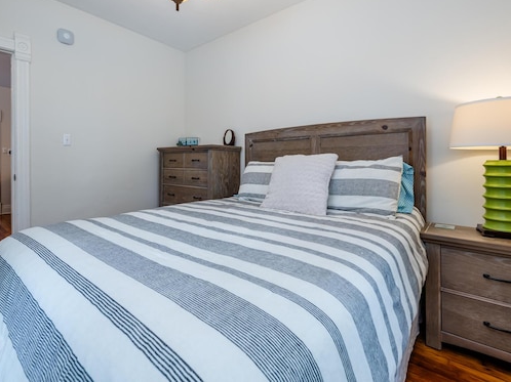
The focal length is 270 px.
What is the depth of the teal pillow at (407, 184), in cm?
178.0
